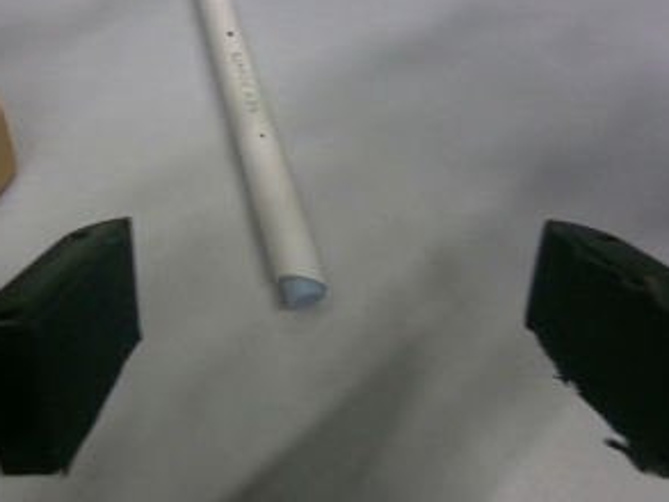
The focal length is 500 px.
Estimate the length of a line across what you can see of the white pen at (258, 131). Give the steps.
Physical size: about 1.2 cm
Edge pixels: (235, 139), (272, 127)
Apparent size = sqrt((272 - 235)^2 + (139 - 127)^2) = 39 px
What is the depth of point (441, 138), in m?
0.176
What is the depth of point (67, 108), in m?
0.161
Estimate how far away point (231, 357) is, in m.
0.126
